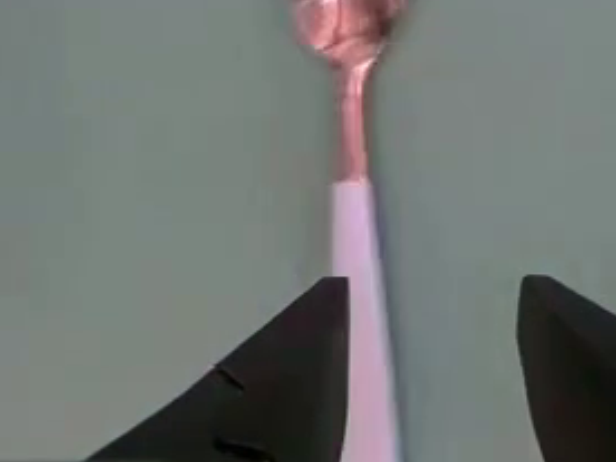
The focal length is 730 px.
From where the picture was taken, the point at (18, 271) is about 22.9 cm away.
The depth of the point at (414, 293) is 16.6 cm.
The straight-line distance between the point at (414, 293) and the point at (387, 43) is 5.8 cm.
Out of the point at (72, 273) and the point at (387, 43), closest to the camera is the point at (387, 43).
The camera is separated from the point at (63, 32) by 21.9 cm.
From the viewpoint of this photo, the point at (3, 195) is 23.2 cm away.
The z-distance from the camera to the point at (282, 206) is 18.3 cm.
